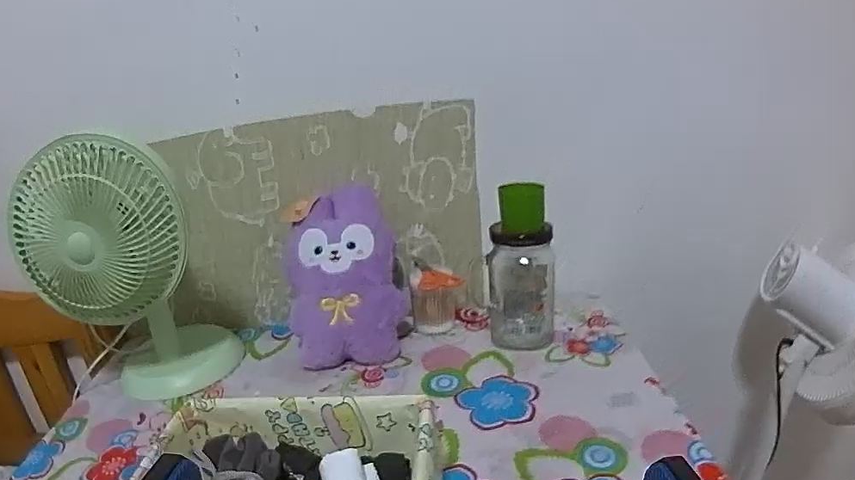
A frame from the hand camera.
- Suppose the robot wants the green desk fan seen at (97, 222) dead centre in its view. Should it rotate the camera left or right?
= left
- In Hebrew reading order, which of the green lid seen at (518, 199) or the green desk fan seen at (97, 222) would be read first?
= the green lid
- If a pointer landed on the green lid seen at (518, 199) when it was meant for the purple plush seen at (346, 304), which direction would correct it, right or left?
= left
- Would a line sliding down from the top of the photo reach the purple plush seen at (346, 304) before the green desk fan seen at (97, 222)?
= no
